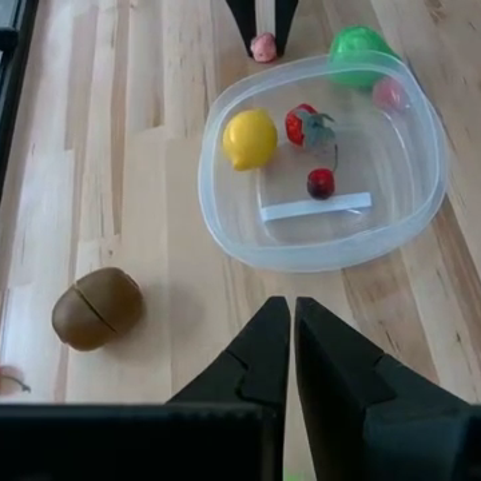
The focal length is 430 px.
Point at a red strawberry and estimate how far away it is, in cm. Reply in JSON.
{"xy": [291, 119], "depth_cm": 35.6}
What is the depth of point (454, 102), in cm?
35.5
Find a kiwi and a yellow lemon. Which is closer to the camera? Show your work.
Kiwi: at (99, 307), depth ≈ 29.9 cm
Yellow lemon: at (250, 138), depth ≈ 34.0 cm
Compare the depths: 29.9 < 34.0
Answer: kiwi
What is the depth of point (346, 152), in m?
0.36
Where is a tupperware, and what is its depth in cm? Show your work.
Location: (289, 233)
Edges: (199, 194), (443, 133)
Size in the image = √((443 - 199)² + (194 - 133)²) = 252 px
Physical size ≈ 20.7 cm
Depth = focal length · physical size / size in the image = 430 · 20.7 / 252 = 35.3 cm
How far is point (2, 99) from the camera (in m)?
0.50
